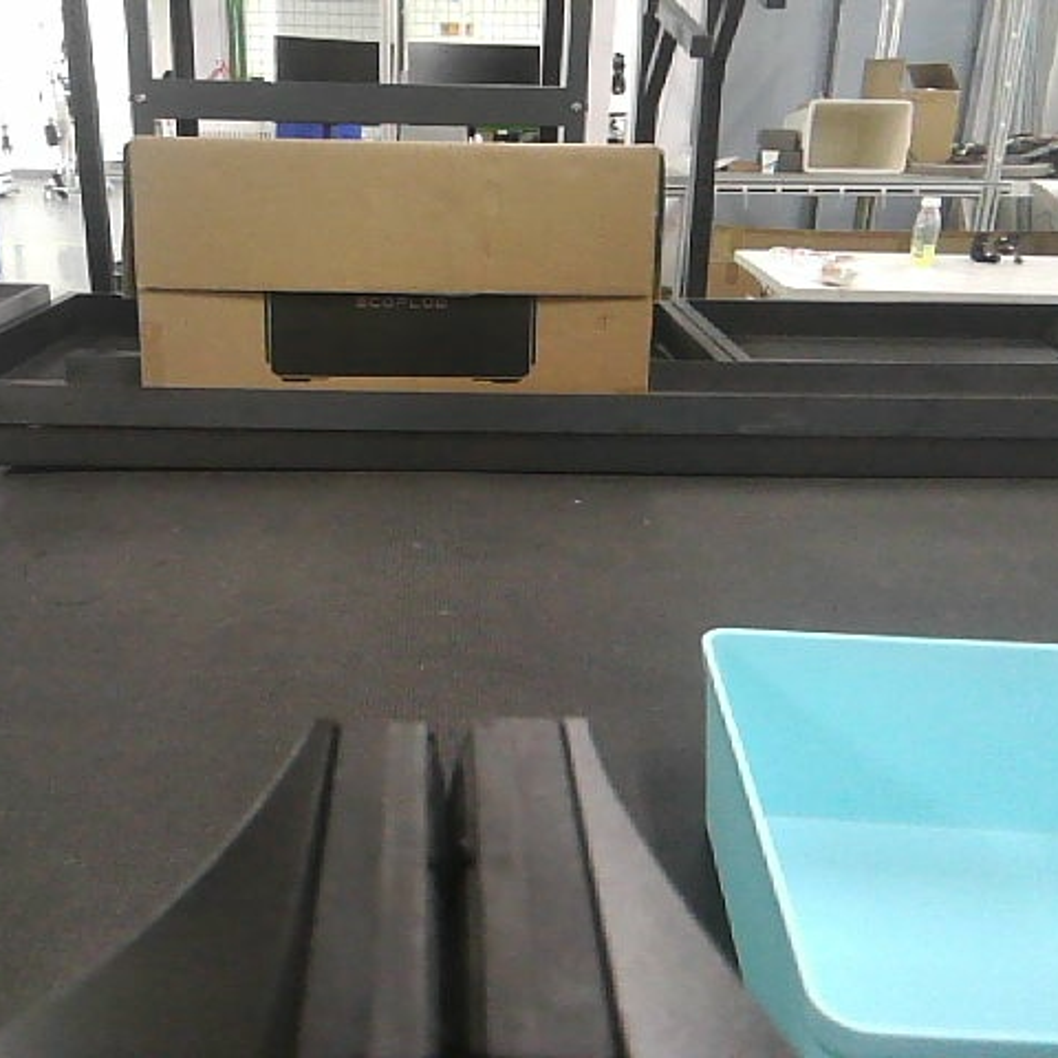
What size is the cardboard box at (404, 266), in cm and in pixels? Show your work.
Actual size: about 46.5 cm
Edge pixels: (136, 262), (656, 270)
Size in pixels = sqrt((656 - 136)^2 + (270 - 262)^2) = 520 px
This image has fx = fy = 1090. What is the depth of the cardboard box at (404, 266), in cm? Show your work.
Depth = focal length * actual size / size in pixels = 1090 * 46.5 / 520 = 97.5 cm
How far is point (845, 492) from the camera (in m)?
0.991
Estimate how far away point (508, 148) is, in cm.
95.1
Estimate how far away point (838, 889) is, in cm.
50.5
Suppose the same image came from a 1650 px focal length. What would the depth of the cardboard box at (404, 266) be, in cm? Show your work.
Depth = focal length * actual size / size in pixels = 1650 * 46.5 / 520 = 147.5 cm
